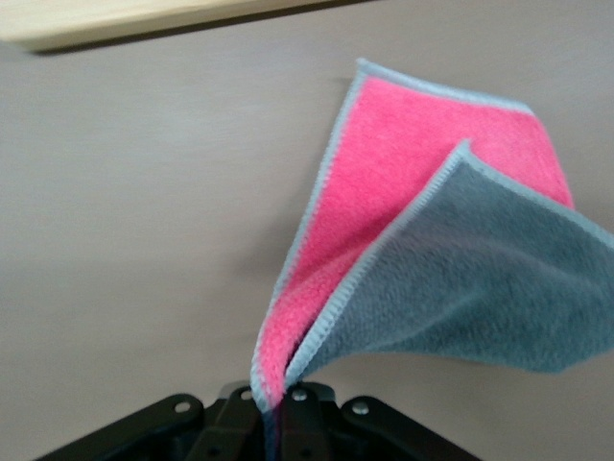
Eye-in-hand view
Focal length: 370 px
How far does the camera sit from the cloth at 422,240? 17.2 centimetres.
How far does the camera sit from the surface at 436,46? 17.8 centimetres.
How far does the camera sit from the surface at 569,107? 18.0 centimetres.
